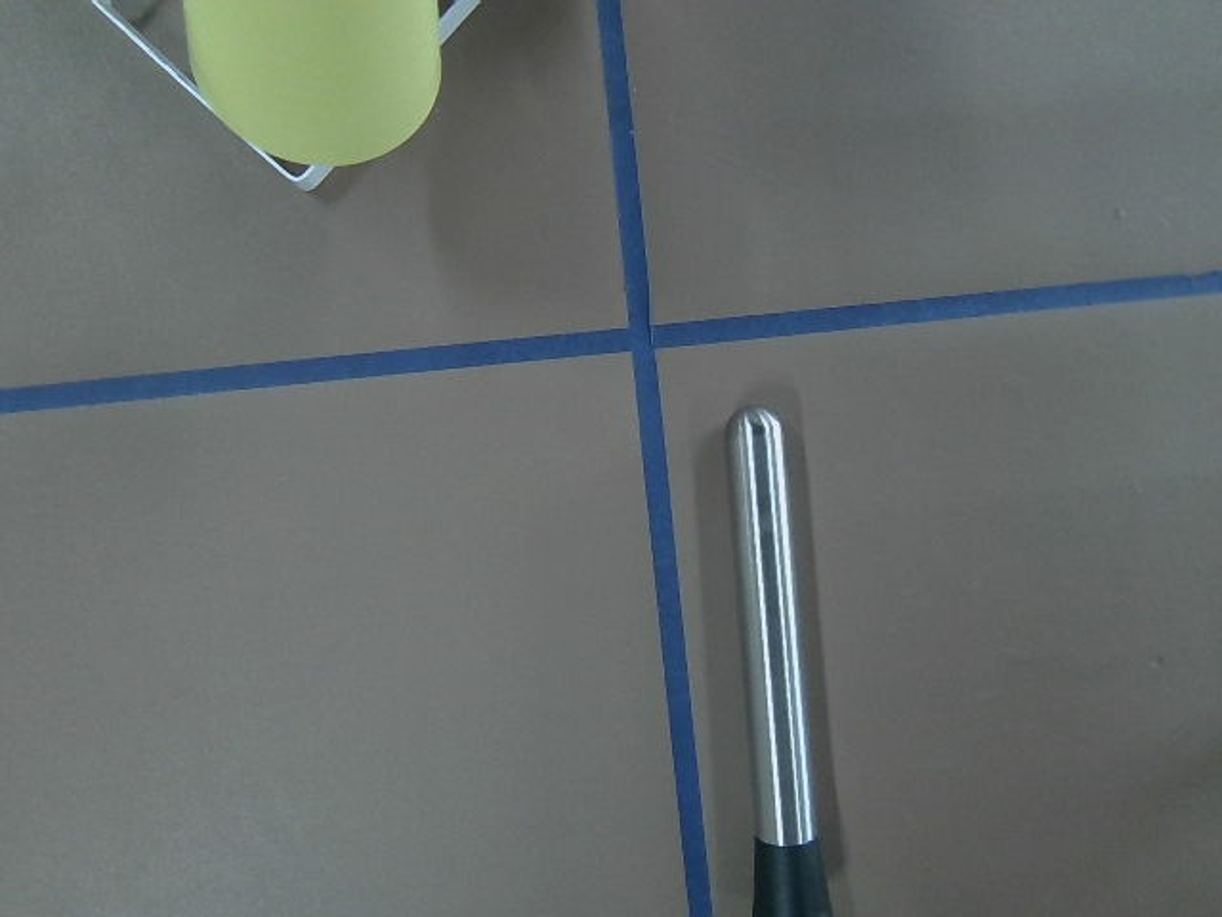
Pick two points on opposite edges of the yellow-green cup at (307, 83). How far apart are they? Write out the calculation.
True size ≈ 7.2 cm
Opposite edges: (197, 83), (438, 83)
Size in pixels = 438 − 197 = 241 px
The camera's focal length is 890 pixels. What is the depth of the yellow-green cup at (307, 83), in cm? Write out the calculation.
Depth = focal length × true size / size in pixels = 890 × 7.2 / 241 = 26.6 cm
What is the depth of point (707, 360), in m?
0.369
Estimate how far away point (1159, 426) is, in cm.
37.8
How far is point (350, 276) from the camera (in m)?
0.361
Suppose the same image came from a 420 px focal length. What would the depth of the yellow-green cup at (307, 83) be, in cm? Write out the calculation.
Depth = focal length × true size / size in pixels = 420 × 7.2 / 241 = 12.5 cm
